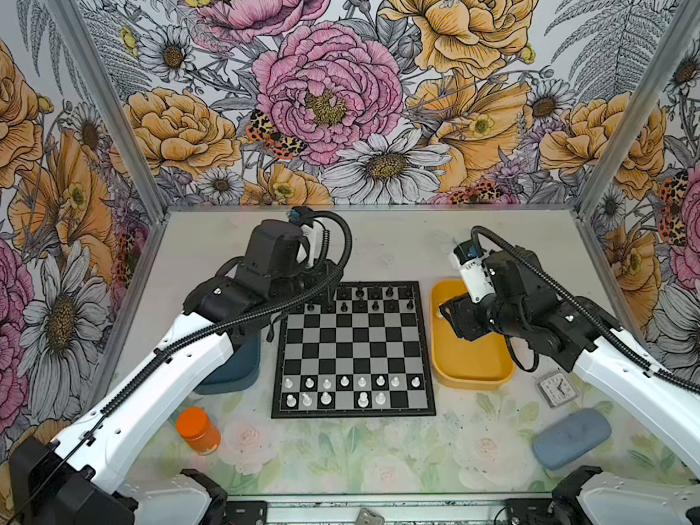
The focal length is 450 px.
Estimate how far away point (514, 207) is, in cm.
128.9
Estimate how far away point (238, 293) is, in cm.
53.1
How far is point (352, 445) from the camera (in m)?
0.838
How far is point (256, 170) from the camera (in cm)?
118.0
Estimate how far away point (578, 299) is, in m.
0.565
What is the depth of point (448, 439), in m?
0.849
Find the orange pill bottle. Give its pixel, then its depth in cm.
(200, 433), 76.2 cm
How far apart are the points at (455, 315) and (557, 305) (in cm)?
16.0
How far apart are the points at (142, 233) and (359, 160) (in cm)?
61.1
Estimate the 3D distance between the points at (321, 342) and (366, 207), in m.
0.468
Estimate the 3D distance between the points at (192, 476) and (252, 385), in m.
0.256
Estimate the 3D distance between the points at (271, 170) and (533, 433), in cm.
85.5
